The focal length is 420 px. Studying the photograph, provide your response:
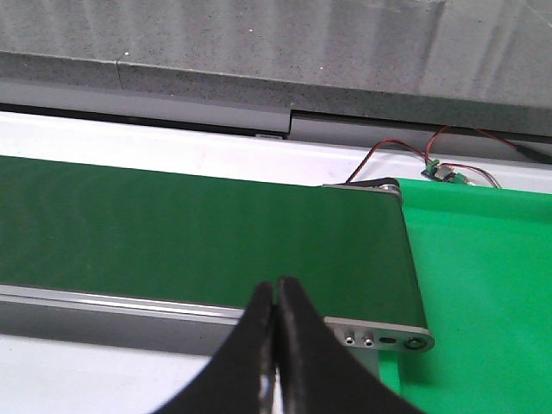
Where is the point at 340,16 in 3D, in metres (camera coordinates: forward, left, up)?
(0.698, -0.100, 0.297)

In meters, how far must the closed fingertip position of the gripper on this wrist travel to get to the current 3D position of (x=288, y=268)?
0.218

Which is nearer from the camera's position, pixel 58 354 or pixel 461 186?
pixel 58 354

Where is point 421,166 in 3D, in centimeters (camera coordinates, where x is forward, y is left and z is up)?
(54.1, -18.1, 4.0)

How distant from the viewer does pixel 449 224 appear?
1.537ft

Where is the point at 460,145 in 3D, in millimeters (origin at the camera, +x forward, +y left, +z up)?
(558, -237, 69)

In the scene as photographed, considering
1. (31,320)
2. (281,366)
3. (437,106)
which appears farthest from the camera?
(437,106)

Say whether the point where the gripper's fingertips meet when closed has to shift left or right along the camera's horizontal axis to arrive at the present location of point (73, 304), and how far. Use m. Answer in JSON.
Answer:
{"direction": "left", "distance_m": 0.148}

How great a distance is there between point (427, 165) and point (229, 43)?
312mm

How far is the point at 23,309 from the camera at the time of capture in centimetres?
33.3

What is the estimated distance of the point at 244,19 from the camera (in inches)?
25.96

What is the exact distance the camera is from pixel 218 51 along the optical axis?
0.562 m

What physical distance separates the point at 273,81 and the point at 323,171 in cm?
12.5

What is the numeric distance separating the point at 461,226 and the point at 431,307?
12.3 cm

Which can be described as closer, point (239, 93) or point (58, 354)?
point (58, 354)

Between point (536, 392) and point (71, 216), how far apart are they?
397 millimetres

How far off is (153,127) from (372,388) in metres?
0.556

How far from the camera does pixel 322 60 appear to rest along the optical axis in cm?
56.2

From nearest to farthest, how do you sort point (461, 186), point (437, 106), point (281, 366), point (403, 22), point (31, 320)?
point (281, 366)
point (31, 320)
point (461, 186)
point (437, 106)
point (403, 22)

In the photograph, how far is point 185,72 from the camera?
1.691 feet

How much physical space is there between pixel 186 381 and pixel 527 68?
0.574 metres

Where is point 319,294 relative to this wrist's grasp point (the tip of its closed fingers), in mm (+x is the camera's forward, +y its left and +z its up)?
(199, -29, -41)

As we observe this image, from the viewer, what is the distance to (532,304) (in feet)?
1.280

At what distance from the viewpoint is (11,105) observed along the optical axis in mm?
580

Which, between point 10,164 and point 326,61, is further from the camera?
point 326,61

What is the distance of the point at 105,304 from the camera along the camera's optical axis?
1.000 feet

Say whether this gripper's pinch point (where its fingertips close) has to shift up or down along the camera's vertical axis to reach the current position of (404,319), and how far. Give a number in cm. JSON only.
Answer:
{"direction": "down", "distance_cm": 5.5}
